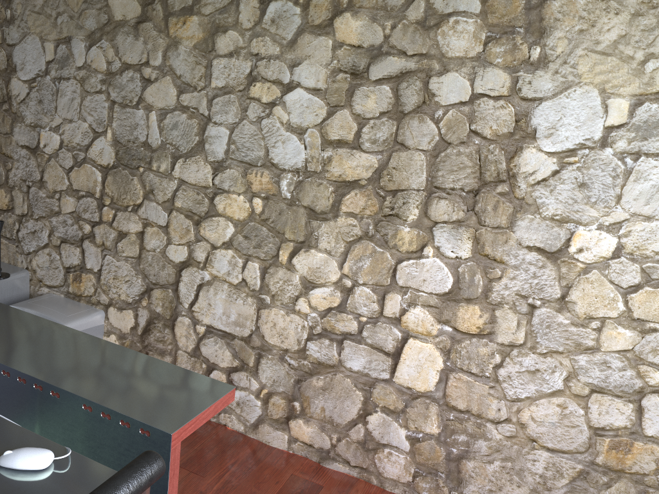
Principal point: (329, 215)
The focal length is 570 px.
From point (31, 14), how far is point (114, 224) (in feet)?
3.62

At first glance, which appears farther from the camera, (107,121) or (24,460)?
(107,121)

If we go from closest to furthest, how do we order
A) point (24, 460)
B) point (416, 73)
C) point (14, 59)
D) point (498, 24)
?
point (24, 460)
point (498, 24)
point (416, 73)
point (14, 59)

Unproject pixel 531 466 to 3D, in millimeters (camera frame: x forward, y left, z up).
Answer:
(2074, -734, -916)

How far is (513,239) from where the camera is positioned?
1.99 metres

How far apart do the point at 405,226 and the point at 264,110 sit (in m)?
0.75

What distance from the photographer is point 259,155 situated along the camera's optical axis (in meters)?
2.37

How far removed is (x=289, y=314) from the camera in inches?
94.5

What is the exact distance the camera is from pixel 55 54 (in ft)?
9.02

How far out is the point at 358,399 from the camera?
2.33 meters

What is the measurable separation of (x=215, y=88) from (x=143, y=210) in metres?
0.69

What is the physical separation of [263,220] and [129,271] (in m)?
0.80

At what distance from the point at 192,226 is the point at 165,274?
29 centimetres

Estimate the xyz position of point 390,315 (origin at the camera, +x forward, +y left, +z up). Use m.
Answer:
(2.22, -0.24, -0.39)

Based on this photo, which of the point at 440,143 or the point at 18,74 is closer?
the point at 440,143

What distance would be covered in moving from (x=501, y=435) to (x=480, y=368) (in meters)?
0.26

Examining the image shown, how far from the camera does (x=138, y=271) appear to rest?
2.72 meters

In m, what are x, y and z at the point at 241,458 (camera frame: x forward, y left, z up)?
(2.42, 0.37, -1.03)

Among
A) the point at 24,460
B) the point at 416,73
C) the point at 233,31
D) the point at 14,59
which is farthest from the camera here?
the point at 14,59

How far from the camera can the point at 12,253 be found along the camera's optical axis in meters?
3.08

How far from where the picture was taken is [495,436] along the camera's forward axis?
83.2 inches

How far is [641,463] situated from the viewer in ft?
6.30

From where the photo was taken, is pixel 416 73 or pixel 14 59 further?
pixel 14 59
